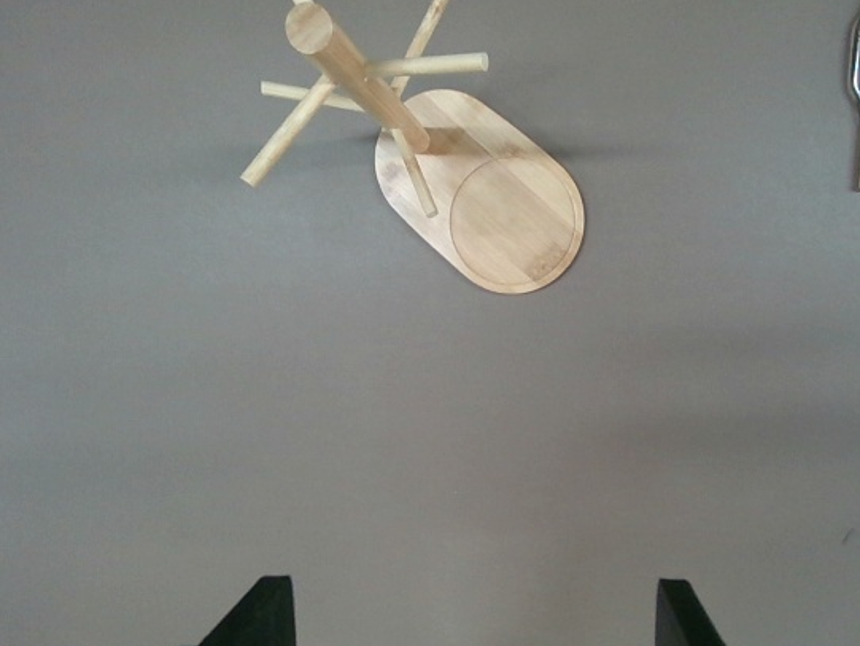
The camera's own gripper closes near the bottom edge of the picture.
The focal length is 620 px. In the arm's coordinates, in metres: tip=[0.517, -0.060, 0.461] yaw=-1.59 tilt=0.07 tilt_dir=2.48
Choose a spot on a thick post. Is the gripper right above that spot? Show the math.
Thick post: at (364, 77)
Where the gripper would land: (523, 377)
Error right in the picture ~ -0.086 m
Error up in the picture ~ 0.217 m
Picture right, in the arm's axes = (cos(yaw), sin(yaw)) = (cos(-1.59), sin(-1.59)) = (-0.019, -1.000)
Picture up, in the arm's axes = (-sin(yaw), cos(yaw)) = (1.000, -0.019)
Move = error right * picture right + error up * picture up = -0.086 * (-0.019, -1.000) + 0.217 * (1.000, -0.019) = (0.219, 0.082) m
New position = tip + move = (0.517, -0.060) + (0.219, 0.082) = (0.736, 0.022) m
Length of the move = sqrt(0.219**2 + 0.082**2) = 0.234 m
Lined up (within 0.02 m)? 0.234 >= 0.02, so no
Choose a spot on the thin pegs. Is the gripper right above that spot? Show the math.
Thin pegs: at (439, 66)
Where the gripper would land: (523, 377)
Error right in the picture ~ -0.038 m
Error up in the picture ~ 0.216 m
Picture right, in the arm's axes = (cos(yaw), sin(yaw)) = (cos(-1.59), sin(-1.59)) = (-0.019, -1.000)
Picture up, in the arm's axes = (-sin(yaw), cos(yaw)) = (1.000, -0.019)
Move = error right * picture right + error up * picture up = -0.038 * (-0.019, -1.000) + 0.216 * (1.000, -0.019) = (0.217, 0.034) m
New position = tip + move = (0.517, -0.060) + (0.217, 0.034) = (0.734, -0.026) m
Length of the move = sqrt(0.217**2 + 0.034**2) = 0.220 m
Lined up (within 0.02 m)? 0.220 >= 0.02, so no
